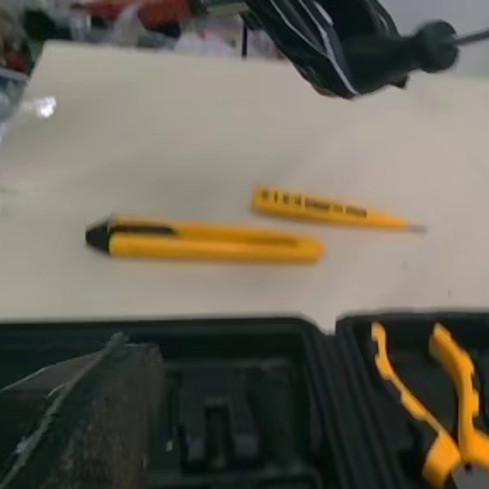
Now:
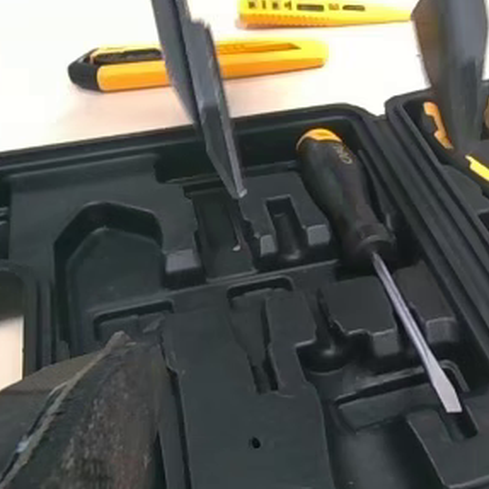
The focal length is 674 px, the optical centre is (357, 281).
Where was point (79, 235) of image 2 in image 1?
hidden
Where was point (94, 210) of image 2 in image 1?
hidden
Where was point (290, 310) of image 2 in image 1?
out of view
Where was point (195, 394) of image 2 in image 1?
out of view
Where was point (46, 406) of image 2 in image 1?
on the gripper
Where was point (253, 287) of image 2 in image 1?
out of view
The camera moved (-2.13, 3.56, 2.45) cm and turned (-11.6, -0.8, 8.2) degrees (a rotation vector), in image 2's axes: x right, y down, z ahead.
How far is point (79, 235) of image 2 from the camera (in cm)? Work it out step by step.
In image 1: hidden, so can't triangulate
Estimated depth ≈ 27.2 cm
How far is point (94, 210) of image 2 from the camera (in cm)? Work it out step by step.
In image 1: hidden, so can't triangulate
Estimated depth ≈ 27.6 cm
